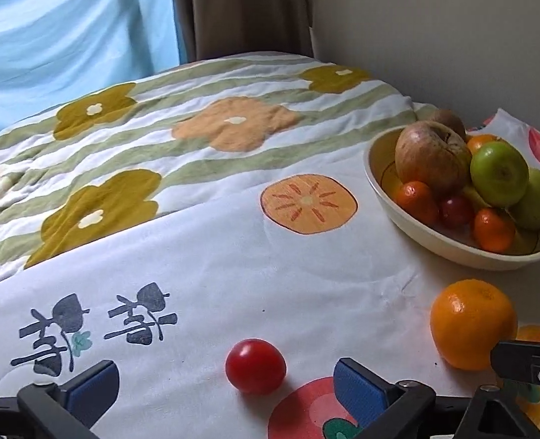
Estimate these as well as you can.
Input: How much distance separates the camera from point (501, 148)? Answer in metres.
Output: ~0.244 m
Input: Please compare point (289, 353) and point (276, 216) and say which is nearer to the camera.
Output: point (289, 353)
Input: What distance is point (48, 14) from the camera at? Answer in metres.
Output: ~1.059 m
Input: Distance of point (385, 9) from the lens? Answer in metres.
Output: ~1.033 m
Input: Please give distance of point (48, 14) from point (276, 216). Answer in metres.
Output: ~1.361 m
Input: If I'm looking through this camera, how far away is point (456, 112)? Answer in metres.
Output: ~0.978 m
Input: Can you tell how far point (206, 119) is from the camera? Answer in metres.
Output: ~0.857 m
